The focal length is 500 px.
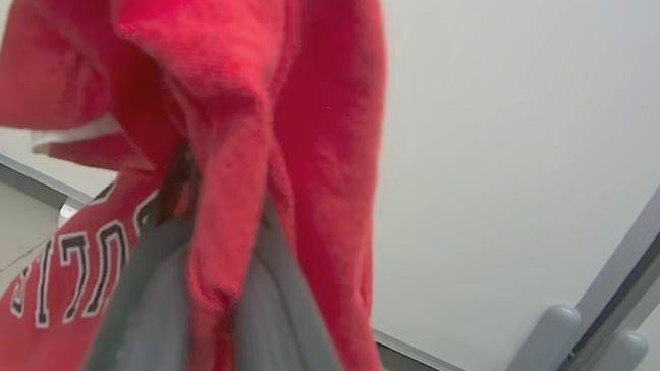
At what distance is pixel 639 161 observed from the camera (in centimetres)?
62.6

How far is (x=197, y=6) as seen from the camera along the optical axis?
60mm

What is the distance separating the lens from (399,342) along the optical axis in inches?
31.61

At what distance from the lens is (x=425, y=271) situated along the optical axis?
0.742 metres

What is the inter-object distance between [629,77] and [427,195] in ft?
0.827

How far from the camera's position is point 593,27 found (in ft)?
1.879

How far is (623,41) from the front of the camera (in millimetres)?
574

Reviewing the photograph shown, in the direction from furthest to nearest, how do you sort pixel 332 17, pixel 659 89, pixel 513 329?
pixel 513 329 > pixel 659 89 > pixel 332 17

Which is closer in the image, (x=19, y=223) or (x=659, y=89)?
(x=659, y=89)

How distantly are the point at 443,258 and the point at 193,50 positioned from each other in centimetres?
69.5

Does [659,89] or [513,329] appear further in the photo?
[513,329]

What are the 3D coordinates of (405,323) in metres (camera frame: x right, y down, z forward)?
(0.103, 0.196, 0.787)

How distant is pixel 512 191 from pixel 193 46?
0.650 meters

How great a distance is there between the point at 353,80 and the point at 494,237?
657mm

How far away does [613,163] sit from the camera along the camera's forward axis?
0.632 meters

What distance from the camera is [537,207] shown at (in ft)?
2.204

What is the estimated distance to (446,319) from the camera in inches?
30.29

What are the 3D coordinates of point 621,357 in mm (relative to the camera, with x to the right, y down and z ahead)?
(357, 211, 728)

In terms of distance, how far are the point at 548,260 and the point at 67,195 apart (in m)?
0.740

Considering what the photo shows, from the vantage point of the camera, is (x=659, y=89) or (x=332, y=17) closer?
(x=332, y=17)

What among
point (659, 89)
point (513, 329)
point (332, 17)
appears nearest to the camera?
point (332, 17)

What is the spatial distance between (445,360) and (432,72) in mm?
424

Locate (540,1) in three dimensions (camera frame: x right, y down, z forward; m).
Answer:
(0.222, -0.198, 0.570)
